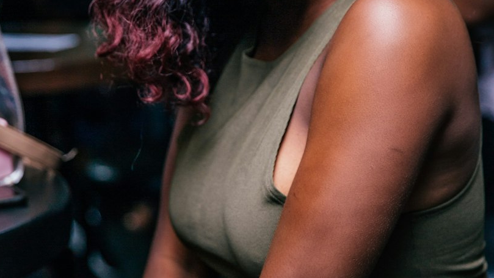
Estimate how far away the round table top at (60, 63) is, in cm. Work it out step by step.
Endpoints: (13, 68), (111, 68)
True size ≈ 23.2 cm
Apparent size = 111 − 13 = 98 px
Focal length ≈ 930 px
Distance = focal length × true size ÷ apparent size = 930 × 23.2 ÷ 98 = 220.2 cm
